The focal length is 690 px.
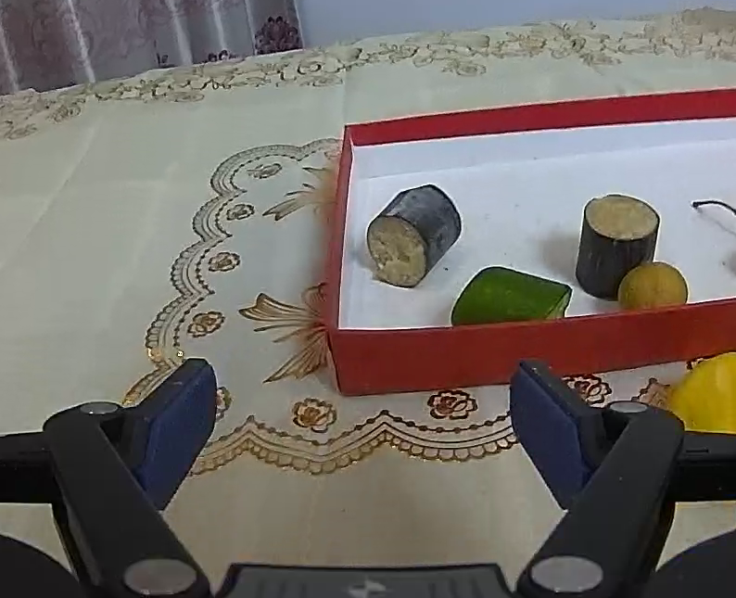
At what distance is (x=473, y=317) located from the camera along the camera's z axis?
263 millimetres

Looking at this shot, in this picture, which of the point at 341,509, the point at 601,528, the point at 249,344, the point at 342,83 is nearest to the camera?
the point at 601,528

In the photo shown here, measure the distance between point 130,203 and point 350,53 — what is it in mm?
286

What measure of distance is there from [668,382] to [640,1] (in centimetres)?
106.4

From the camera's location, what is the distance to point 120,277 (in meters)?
0.359

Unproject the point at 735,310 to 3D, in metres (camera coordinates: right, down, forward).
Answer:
(0.141, 0.008, 0.242)

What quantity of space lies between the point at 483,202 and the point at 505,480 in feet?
0.605

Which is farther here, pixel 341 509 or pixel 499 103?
pixel 499 103

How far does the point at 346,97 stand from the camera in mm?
529

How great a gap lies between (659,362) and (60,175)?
0.424 m

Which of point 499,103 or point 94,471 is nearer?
point 94,471

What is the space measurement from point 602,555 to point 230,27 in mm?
1309

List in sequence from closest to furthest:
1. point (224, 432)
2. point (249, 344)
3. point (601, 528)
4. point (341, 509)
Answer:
1. point (601, 528)
2. point (341, 509)
3. point (224, 432)
4. point (249, 344)

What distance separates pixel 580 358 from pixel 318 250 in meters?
0.156

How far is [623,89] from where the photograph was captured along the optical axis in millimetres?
494

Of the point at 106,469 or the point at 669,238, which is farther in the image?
the point at 669,238

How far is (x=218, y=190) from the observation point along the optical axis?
433 mm

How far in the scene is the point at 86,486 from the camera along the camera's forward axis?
81 mm

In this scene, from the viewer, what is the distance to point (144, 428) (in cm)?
10.6

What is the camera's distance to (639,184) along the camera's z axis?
14.52 inches

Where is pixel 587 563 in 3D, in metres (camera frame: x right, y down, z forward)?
(0.022, 0.027, 0.064)

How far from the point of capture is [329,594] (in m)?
0.060

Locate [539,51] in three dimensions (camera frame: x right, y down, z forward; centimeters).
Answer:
(15.3, -21.7, 57.6)
